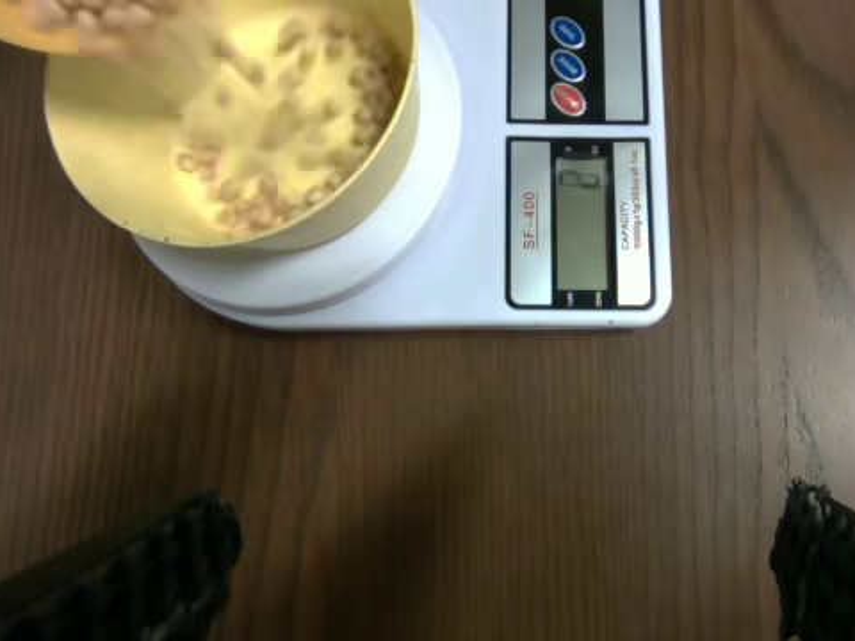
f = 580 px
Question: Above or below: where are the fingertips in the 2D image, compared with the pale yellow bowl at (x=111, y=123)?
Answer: In the 2D image, the fingertips are below the pale yellow bowl at (x=111, y=123).

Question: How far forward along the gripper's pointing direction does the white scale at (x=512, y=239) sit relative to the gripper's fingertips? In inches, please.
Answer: Something like 5.5 inches.

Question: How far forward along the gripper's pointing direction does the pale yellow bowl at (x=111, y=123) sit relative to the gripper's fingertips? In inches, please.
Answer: Something like 5.2 inches.

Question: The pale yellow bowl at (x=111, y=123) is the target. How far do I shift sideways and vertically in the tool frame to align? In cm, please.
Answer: Shift 13.5 centimetres left and 4.7 centimetres up.

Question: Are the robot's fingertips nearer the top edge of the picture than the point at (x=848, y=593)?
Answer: Yes.

